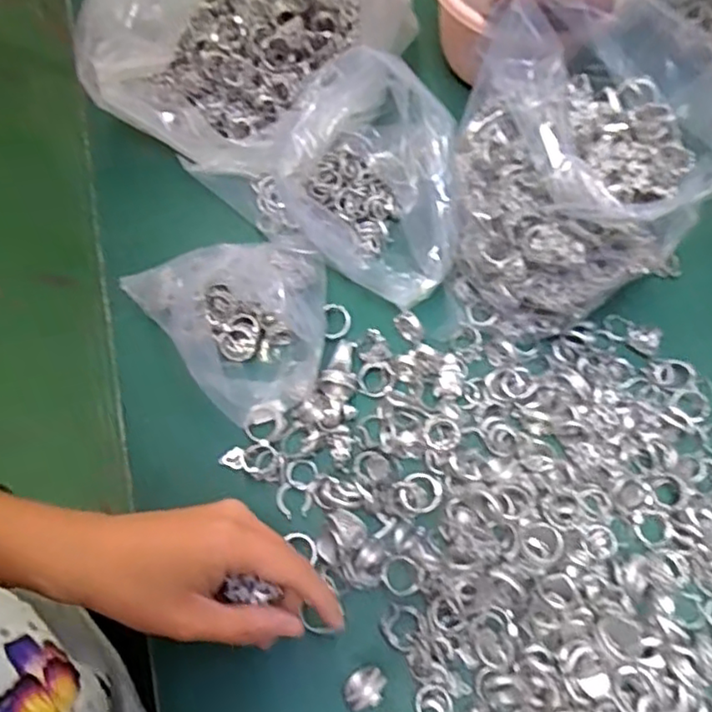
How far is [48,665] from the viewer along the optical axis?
244 millimetres

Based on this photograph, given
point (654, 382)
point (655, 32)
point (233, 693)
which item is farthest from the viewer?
point (655, 32)

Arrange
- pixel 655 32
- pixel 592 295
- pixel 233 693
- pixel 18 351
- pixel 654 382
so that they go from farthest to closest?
1. pixel 18 351
2. pixel 655 32
3. pixel 654 382
4. pixel 592 295
5. pixel 233 693

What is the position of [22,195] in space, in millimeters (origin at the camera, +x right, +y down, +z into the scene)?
(-663, -318, 1230)

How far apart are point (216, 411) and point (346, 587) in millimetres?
132

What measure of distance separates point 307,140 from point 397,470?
21.3cm

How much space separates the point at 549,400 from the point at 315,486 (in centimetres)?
16.3

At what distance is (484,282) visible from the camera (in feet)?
1.398

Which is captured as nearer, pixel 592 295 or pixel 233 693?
pixel 233 693

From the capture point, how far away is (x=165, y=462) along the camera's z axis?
0.441 m

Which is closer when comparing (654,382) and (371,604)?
(371,604)

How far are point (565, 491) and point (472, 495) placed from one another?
0.193 ft

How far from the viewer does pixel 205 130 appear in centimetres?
47.0

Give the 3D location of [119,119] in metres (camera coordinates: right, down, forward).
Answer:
(-0.174, -0.174, 0.455)

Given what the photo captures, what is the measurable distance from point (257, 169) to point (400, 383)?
18.7cm

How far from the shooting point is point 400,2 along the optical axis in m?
0.437

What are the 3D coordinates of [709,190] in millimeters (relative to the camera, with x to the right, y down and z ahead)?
(177, -83, 317)

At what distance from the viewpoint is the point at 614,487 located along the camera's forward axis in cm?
39.9

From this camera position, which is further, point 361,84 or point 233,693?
point 361,84

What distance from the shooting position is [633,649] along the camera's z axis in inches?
14.12

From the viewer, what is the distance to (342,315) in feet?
1.444

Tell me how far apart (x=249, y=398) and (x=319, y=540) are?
0.323ft

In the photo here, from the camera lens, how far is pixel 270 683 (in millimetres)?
353
